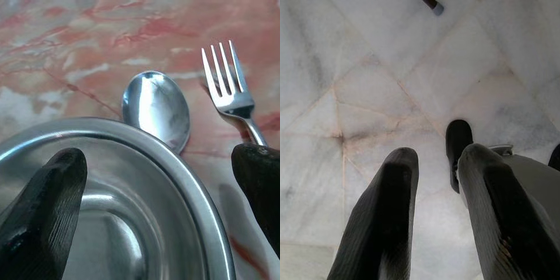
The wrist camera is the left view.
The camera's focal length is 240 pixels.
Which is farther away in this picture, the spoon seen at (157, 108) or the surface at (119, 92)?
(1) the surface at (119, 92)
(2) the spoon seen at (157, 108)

(1) the surface at (119, 92)

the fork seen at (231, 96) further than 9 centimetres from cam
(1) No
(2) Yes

(2) Yes

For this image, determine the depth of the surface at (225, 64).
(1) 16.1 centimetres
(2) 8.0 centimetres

(1) 16.1 centimetres

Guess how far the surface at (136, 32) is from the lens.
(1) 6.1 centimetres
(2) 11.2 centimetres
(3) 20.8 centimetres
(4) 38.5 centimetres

(3) 20.8 centimetres

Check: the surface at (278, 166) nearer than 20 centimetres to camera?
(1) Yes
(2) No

(1) Yes

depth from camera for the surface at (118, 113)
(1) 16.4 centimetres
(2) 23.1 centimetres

(1) 16.4 centimetres

